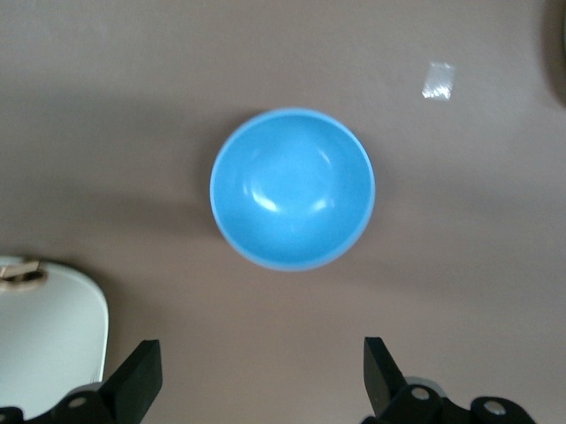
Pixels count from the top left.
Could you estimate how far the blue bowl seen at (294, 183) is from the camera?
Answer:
approx. 33.2 centimeters
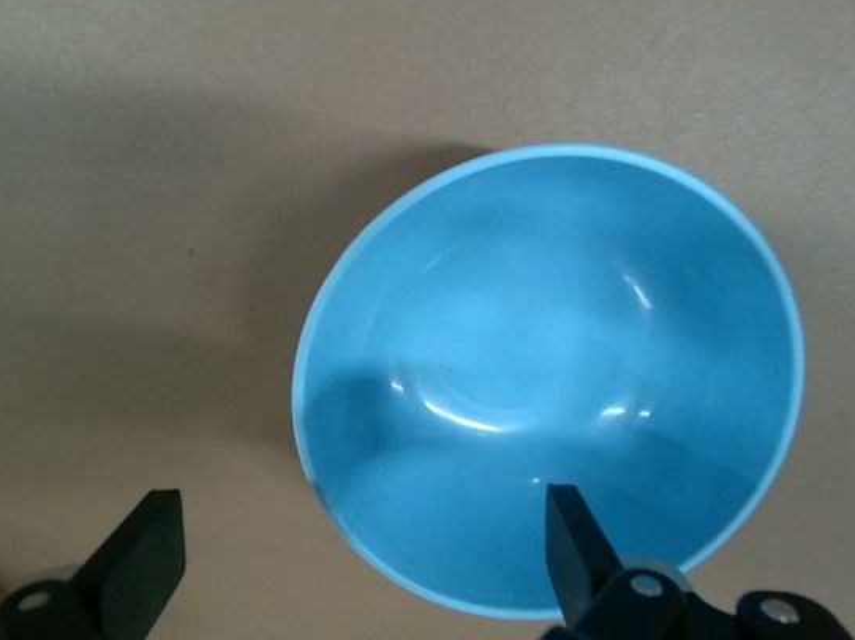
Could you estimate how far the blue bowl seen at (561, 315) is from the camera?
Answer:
approx. 20.6 centimeters
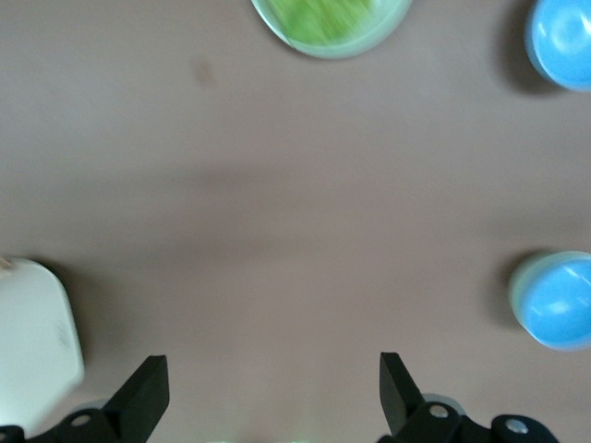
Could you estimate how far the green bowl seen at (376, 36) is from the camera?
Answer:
approx. 44.3 centimeters
